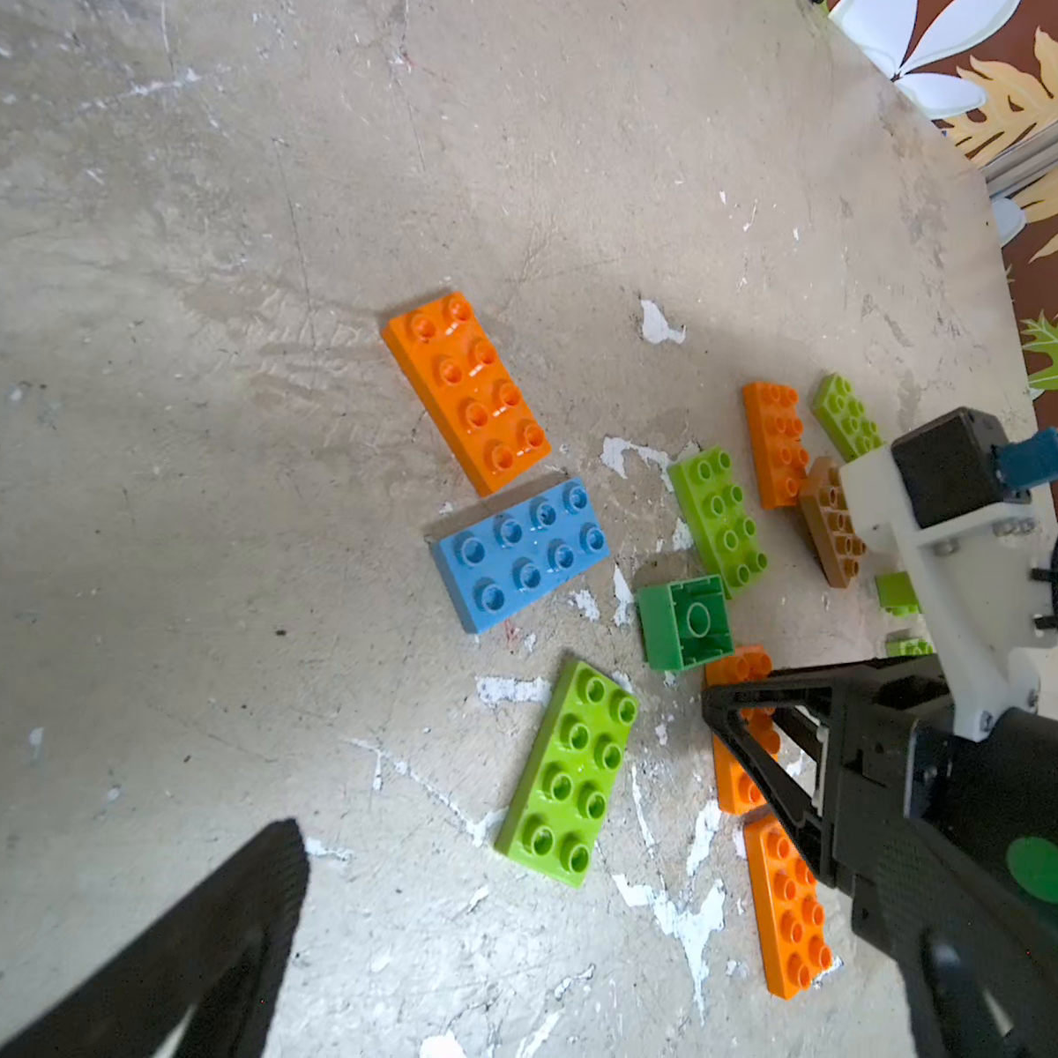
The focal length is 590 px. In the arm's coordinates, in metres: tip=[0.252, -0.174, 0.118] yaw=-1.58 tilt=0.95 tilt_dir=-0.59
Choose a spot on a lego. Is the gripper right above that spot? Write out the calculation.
Lego: at (567, 770)
Going straight down, the gripper lands at: (383, 787)
Gap right in the image ≈ 0.059 m
Gap up in the image ≈ 0.002 m
Image right, in the arm's axes = (cos(yaw), sin(yaw)) = (cos(-1.58), sin(-1.58)) = (-0.009, -1.000)
Image up, in the arm's axes = (-sin(yaw), cos(yaw)) = (1.000, -0.009)
Move = gap right × image right + gap up × image up = 0.059 × (-0.009, -1.000) + 0.002 × (1.000, -0.009) = (0.001, -0.059) m
Target = tip + move = (0.252, -0.174) + (0.001, -0.059) = (0.253, -0.233) m
Distance to move = √(0.001² + (-0.059)²) = 0.059 m
Lined up (within 0.02 m)? 0.059 ≥ 0.02, so no
